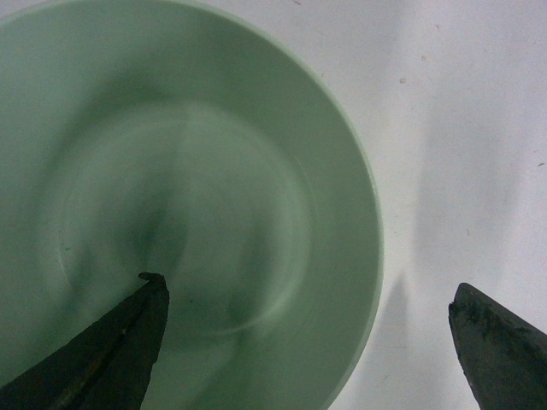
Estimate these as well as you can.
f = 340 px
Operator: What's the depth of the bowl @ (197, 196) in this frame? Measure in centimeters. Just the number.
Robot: 12
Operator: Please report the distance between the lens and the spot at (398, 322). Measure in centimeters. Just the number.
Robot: 13
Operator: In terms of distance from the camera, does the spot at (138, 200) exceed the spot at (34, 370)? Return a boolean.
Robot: True
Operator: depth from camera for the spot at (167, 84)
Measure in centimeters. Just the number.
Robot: 11
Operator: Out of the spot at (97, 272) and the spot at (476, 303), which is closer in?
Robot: spot at (476, 303)
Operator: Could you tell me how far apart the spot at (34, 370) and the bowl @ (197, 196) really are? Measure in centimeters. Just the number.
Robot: 7
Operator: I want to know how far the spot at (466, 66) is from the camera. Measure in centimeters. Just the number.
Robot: 13
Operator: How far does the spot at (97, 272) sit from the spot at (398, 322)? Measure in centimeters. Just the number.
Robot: 11
